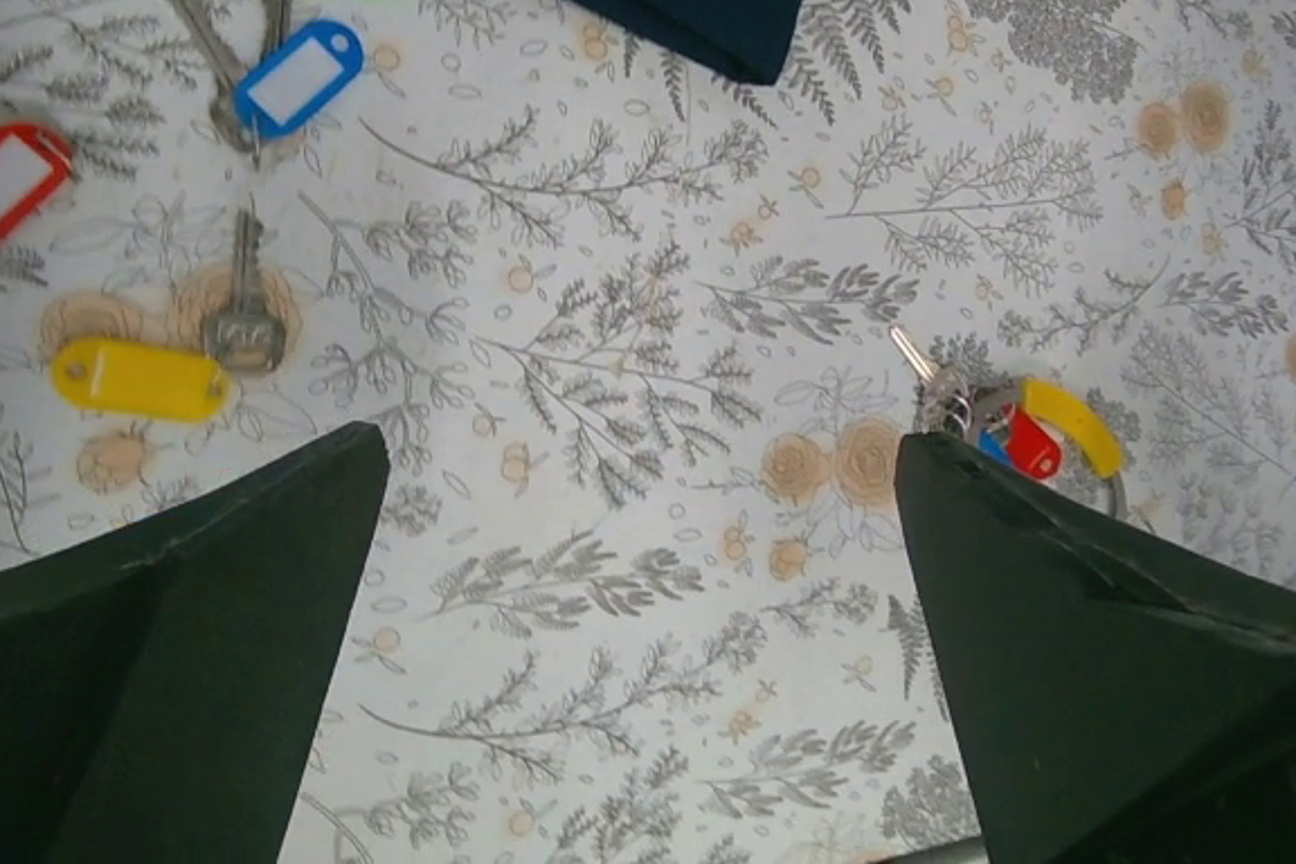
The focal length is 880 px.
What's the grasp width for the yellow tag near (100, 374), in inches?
My estimate is 0.8 in.
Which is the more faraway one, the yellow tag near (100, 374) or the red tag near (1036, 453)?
The red tag sits farther back.
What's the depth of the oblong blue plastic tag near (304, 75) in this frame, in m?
Maybe 0.286 m.
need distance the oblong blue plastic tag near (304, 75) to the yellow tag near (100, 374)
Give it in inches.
My estimate is 4.5 in.
